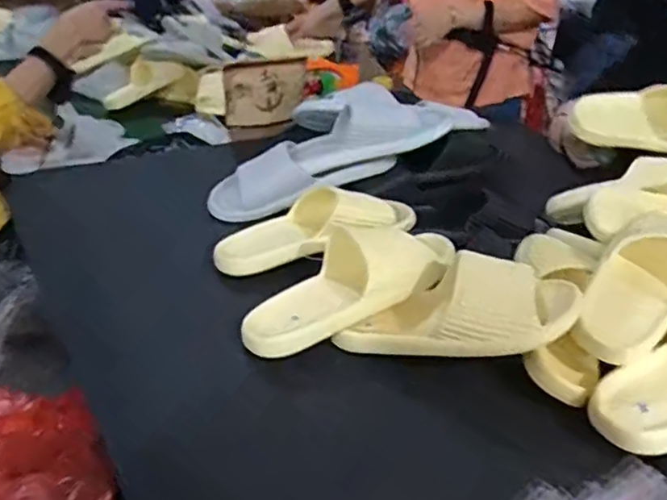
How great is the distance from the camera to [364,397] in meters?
0.649

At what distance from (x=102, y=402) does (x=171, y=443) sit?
5.10 inches

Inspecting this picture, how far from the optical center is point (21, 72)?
3.288 ft

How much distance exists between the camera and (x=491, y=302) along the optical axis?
1.972ft

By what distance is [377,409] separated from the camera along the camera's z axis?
64.8cm

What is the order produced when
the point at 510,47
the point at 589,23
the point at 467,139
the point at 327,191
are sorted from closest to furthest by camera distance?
the point at 327,191 → the point at 467,139 → the point at 510,47 → the point at 589,23

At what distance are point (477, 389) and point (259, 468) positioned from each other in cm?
23.9

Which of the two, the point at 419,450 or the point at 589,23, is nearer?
the point at 419,450

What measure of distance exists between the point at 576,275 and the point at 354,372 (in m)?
0.254

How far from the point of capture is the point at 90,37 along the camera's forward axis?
1.107m

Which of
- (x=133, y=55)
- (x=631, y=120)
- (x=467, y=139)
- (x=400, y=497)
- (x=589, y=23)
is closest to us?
(x=400, y=497)

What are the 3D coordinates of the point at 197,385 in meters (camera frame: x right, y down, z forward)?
(-0.145, 0.145, 0.667)

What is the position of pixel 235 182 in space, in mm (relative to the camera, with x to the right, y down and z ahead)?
(-141, -97, 904)

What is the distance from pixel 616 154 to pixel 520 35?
567 millimetres

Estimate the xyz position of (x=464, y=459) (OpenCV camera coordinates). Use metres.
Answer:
(0.132, 0.210, 0.628)

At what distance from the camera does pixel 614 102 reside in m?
0.896

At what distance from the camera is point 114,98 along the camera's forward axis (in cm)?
151.1

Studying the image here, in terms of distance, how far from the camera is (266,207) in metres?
0.872

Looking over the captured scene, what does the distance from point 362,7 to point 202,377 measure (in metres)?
1.395

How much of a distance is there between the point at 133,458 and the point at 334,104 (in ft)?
1.875

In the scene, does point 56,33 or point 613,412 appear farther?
point 56,33

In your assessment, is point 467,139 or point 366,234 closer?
point 366,234

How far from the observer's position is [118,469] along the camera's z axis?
666 mm
